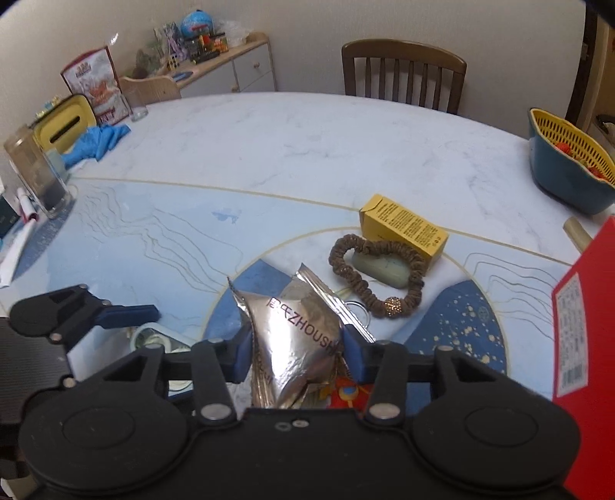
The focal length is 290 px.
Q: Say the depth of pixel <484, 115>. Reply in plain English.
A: 88.2 centimetres from the camera.
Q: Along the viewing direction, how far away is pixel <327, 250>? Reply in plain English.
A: The camera is 25.9 centimetres from pixel <327, 250>.
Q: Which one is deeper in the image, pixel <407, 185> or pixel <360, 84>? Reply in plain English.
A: I'd go with pixel <360, 84>.
